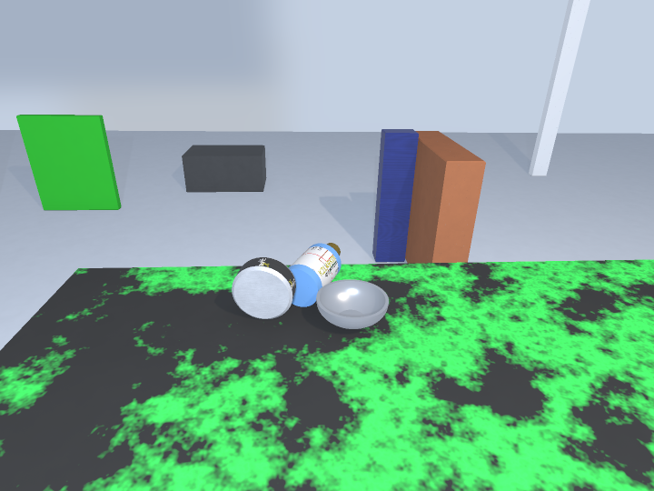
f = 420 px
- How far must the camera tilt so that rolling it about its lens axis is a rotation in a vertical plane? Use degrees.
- 26°.
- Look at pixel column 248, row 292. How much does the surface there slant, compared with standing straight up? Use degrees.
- 0°.
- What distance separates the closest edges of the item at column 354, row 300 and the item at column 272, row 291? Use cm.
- 3.1 cm.
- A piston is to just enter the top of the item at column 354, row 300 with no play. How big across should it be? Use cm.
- 9.1 cm.
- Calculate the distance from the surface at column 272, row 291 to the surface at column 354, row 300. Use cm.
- 12.8 cm.
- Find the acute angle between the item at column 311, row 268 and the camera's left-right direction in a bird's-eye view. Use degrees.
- 68°.
